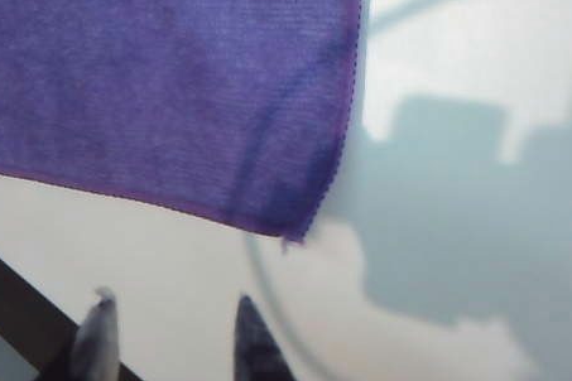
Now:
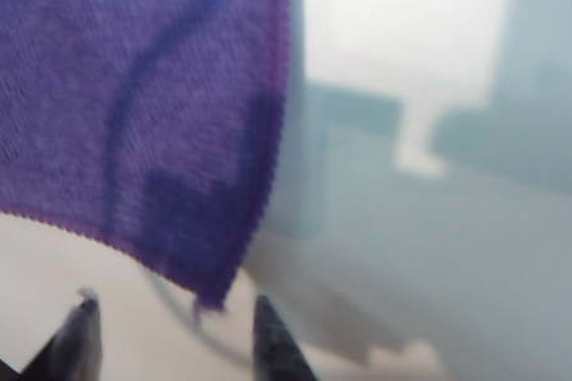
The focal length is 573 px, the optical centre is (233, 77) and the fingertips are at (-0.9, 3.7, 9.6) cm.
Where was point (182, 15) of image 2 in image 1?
[281, 45]
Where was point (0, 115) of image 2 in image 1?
[131, 118]
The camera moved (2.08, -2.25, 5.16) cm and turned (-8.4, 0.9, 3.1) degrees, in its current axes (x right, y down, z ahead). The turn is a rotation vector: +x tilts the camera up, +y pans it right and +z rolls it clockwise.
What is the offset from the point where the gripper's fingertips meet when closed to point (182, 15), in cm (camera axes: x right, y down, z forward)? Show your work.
Same point in image 1: (281, 45)
Lens distortion: small
Corrected for the turn = (281, 45) rotated by (8.4, -0.9, -3.1) degrees = (269, -43)
Parallax in x = 269 - 182 = 87 px
Pixels from centre = 269 - 233 = 36 px
Depth = (focal length * move right - pixels from centre * move ahead) / parallax = (573 * 2.08 - 36 * 5.16) / 87 = (1191.84 - 185.76) / 87 = 1006.08 / 87 = 11.6 cm
Right of the camera = (x - centre x) * depth / focal length = (182 - 233) * 11.6 / 573 = -1.0 cm
Down from the camera = (y - centre y) * depth / focal length = (15 - 77) * 11.6 / 573 = -1.3 cm
From the fingertips = (right, down, depth) - fingertips = (-1.0, -1.3, 11.6) - (-0.9, 3.7, 9.6) = (-0.1, -5.0, 2.0) cm
Between the fingers? no
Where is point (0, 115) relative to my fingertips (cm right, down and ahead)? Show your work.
Same point in image 1: (131, 118)
Lens distortion: small
Corrected for the turn = (131, 118) rotated by (8.4, -0.9, -3.1) degrees = (122, 40)
Parallax in x = 122 - 0 = 122 px
Pixels from centre = 122 - 233 = -111 px
Depth = (focal length * move right - pixels from centre * move ahead) / parallax = (573 * 2.08 - (-111) * 5.16) / 122 = (1191.84 - (-572.76)) / 122 = 1764.6 / 122 = 14.5 cm
Right of the camera = (x - centre x) * depth / focal length = (0 - 233) * 14.5 / 573 = -5.9 cm
Down from the camera = (y - centre y) * depth / focal length = (115 - 77) * 14.5 / 573 = 1.0 cm
From the fingertips = (right, down, depth) - fingertips = (-5.9, 1.0, 14.5) - (-0.9, 3.7, 9.6) = (-5.0, -2.7, 4.9) cm
Between the fingers? no
